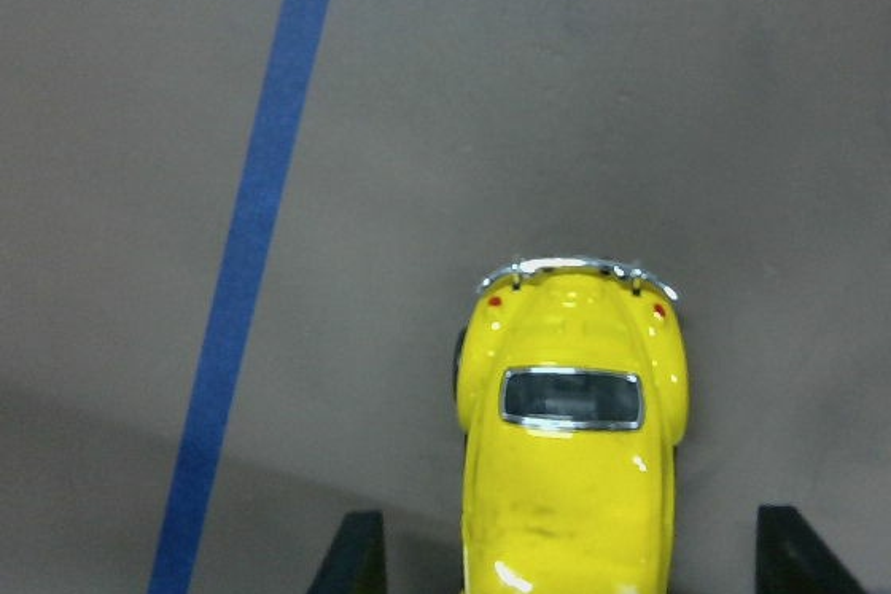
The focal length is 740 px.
### what depth is the yellow beetle car at
Roughly 14.0 centimeters from the viewpoint.

### in gripper frame, up/down to the yellow beetle car?
Just 4.4 centimeters up.

